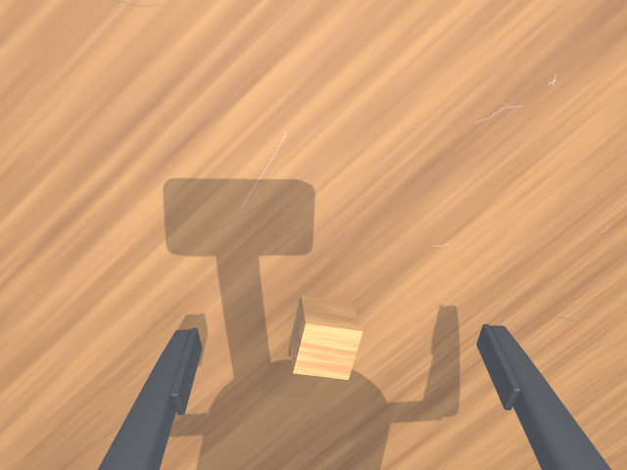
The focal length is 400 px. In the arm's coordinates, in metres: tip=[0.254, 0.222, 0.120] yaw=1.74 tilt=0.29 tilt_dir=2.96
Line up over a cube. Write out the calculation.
Cube: at (324, 338)
Going straight down, the gripper lands at: (327, 297)
Gap right in the picture ≈ -0.004 m
Gap up in the picture ≈ -0.005 m
Picture right, in the arm's axes = (cos(yaw), sin(yaw)) = (cos(1.74), sin(1.74)) = (-0.168, 0.986)
Picture up, in the arm's axes = (-sin(yaw), cos(yaw)) = (-0.986, -0.168)
Move = gap right × picture right + gap up × picture up = -0.004 × (-0.168, 0.986) + (-0.005) × (-0.986, -0.168) = (0.006, -0.003) m
Target = tip + move = (0.254, 0.222) + (0.006, -0.003) = (0.260, 0.219) m
Length of the move = √(0.006² + (-0.003)²) = 0.007 m
Lined up already (within 0.02 m)? 0.007 < 0.02, so yes
